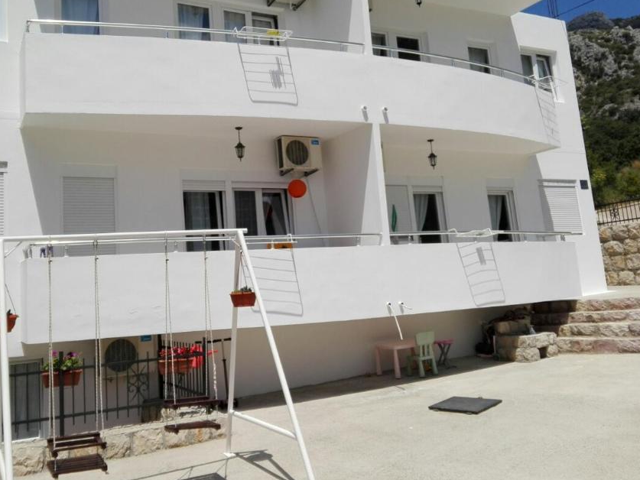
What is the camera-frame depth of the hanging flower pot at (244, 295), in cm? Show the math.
Edge pixels: (230, 296), (256, 296)
Physical span parallel to the image plane ≈ 30.5 cm
Apparent span = 256 − 230 = 26 px
Focal length ≈ 620 px
Depth = focal length × physical span / apparent span = 620 × 30.5 / 26 = 727.3 cm
